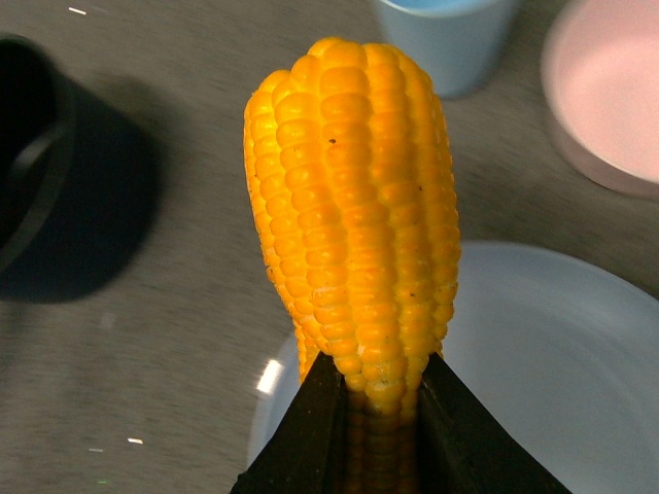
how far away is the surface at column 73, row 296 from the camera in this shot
28.4 cm.

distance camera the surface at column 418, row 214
7.9 cm.

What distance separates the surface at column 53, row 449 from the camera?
27.6 cm.

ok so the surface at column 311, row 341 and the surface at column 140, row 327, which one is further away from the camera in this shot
The surface at column 140, row 327.

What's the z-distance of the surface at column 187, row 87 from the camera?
31.1 cm.

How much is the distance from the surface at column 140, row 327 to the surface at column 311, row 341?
22.9 cm.

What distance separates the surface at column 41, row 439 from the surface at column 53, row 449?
1.2 cm.

